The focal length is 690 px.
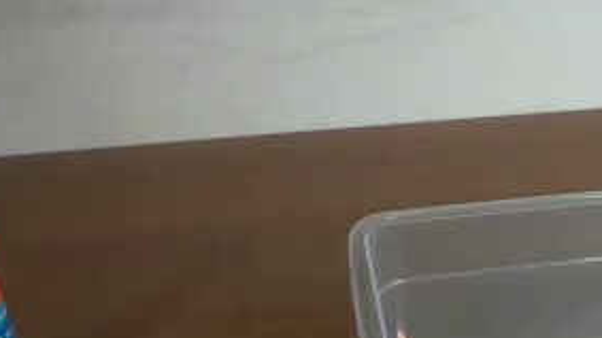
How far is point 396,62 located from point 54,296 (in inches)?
13.53

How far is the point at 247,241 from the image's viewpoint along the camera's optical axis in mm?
479

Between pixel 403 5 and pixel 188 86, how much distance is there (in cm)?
20.0

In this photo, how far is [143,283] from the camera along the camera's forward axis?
17.55 inches

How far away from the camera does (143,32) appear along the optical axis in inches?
23.88

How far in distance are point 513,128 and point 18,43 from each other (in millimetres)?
430

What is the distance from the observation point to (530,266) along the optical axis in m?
0.31

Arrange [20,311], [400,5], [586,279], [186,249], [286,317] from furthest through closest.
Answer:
[400,5]
[186,249]
[20,311]
[286,317]
[586,279]

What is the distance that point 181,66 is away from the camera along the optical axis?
619 mm

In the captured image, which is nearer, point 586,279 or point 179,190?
point 586,279

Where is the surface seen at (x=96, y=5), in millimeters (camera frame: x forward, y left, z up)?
(597, 164, 133)

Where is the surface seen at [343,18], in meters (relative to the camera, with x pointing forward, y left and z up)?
(0.603, -0.038, 0.129)

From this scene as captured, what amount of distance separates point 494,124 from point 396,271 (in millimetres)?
359

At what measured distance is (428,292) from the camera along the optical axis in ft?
1.02

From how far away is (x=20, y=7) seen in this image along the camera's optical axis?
0.60 metres

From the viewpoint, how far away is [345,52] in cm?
61.4

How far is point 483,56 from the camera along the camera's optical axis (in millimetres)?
617

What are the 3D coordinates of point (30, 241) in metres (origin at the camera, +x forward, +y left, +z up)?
(0.508, 0.187, -0.052)

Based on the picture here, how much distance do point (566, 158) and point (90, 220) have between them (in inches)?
14.70

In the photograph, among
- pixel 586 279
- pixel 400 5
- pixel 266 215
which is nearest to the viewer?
pixel 586 279

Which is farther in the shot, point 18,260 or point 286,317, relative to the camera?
point 18,260

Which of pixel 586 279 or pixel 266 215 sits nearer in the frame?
pixel 586 279

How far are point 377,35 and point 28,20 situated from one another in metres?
0.29
